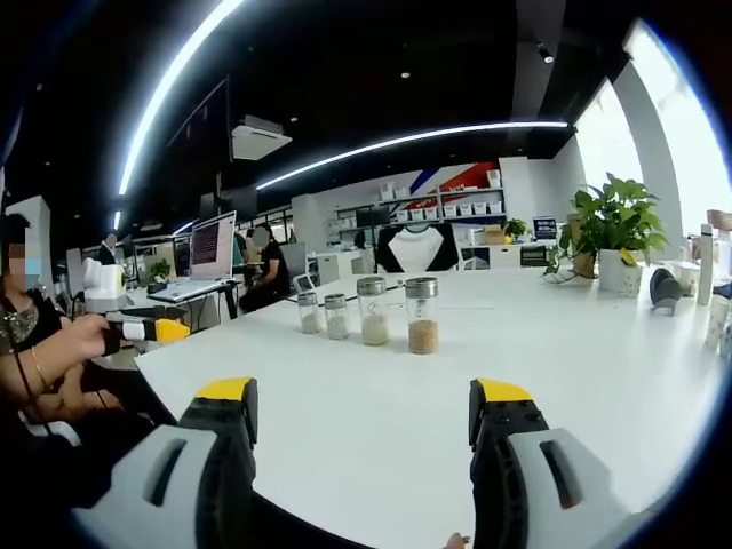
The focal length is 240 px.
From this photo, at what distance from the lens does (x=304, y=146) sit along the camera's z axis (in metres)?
3.705

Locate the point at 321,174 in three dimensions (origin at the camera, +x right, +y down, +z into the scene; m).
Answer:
(-0.948, -2.279, 5.152)

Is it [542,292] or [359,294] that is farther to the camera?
[542,292]

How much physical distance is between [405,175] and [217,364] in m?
5.517

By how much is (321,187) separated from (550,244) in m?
4.961

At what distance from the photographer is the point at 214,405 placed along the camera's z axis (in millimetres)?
74

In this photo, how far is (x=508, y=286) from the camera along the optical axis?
718 millimetres

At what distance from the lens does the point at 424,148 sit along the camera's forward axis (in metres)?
4.365

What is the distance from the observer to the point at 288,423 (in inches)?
9.18

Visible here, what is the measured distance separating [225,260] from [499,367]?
845 millimetres

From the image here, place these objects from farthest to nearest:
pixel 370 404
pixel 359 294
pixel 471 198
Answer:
pixel 471 198 → pixel 359 294 → pixel 370 404

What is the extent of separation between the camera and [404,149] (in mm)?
4379

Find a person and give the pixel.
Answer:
(34, 366)

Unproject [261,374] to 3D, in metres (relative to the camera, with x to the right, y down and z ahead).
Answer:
(-0.170, 0.169, 0.353)

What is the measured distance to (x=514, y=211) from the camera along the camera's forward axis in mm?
4015

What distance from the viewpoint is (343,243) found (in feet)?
18.342

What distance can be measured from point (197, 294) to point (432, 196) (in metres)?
5.003

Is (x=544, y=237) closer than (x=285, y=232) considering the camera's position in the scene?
Yes
